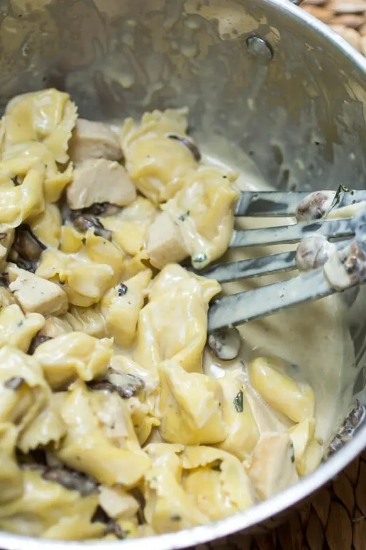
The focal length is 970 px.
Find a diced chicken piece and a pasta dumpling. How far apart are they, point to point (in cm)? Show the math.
Diced chicken piece: at (100, 184), depth ≈ 41.6 cm
Pasta dumpling: at (175, 319), depth ≈ 38.1 cm
Gap in the image plane ≈ 6.5 cm
Depth gap = 41.6 − 38.1 = 3.5 cm
Straight-line distance = √(gap in the image plane² + depth gap²) = √(6.5² + 3.5²) = 7.4 cm
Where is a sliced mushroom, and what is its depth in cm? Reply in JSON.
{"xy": [71, 480], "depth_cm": 32.2}
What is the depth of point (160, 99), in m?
0.452
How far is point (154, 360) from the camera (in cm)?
37.3
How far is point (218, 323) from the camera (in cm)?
38.2
